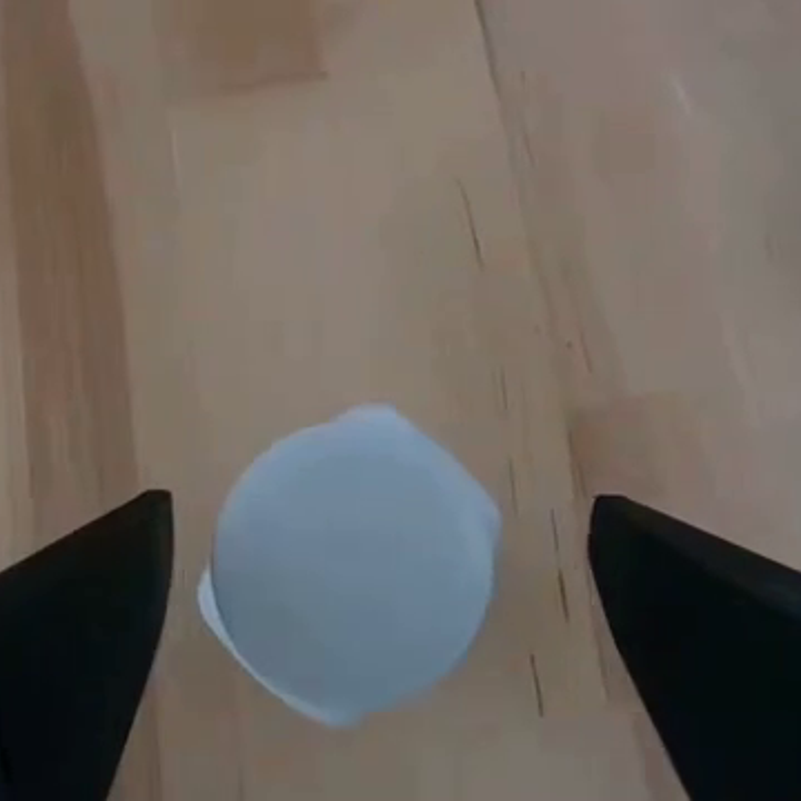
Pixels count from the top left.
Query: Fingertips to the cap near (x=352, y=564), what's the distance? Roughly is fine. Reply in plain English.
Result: approx 1 cm
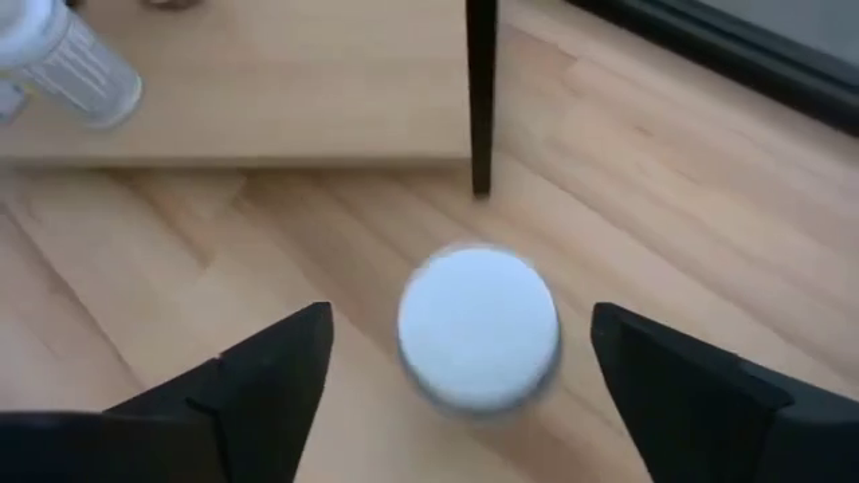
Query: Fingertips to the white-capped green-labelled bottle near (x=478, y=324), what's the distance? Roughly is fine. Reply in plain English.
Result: approx 3 cm
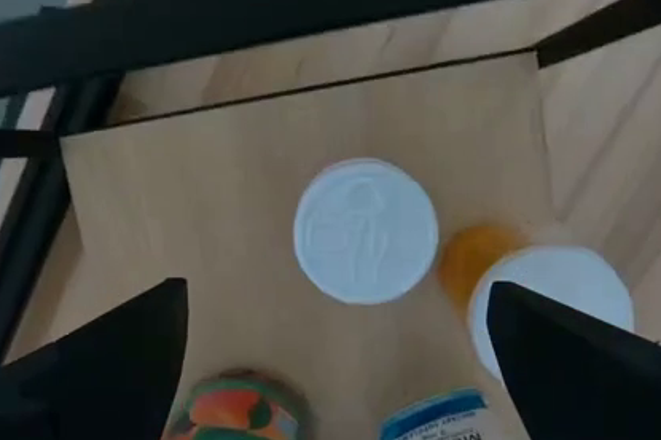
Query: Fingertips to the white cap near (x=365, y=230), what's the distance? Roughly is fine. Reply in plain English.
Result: approx 3 cm
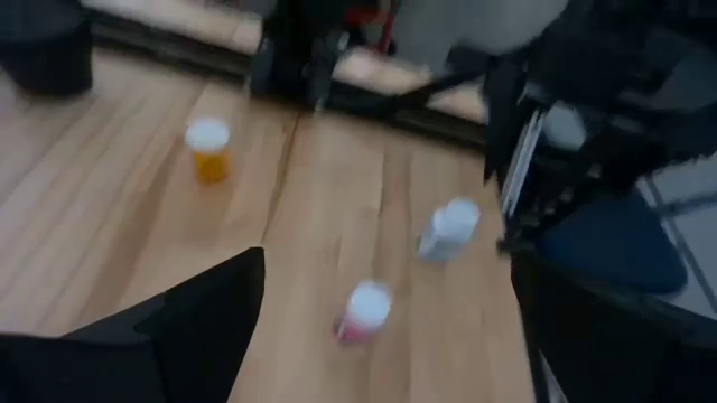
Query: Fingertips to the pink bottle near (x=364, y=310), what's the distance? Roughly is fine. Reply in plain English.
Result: approx 23 cm
